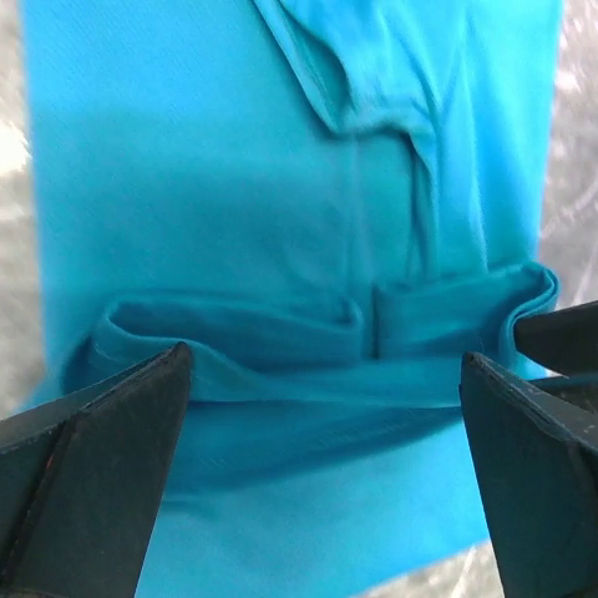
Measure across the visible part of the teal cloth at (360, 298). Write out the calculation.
Real size ≈ 20.2 cm
Opposite edges: (42, 298), (555, 298)
Size in pixels = 555 − 42 = 513 px
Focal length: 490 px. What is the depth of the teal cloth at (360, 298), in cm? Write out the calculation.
Depth = focal length × real size / size in pixels = 490 × 20.2 / 513 = 19.3 cm
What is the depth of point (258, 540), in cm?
18.8
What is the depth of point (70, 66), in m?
0.14
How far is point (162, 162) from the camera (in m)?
0.16
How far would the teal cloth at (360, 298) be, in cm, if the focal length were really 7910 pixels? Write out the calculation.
Depth = focal length × real size / size in pixels = 7910 × 20.2 / 513 = 311.5 cm
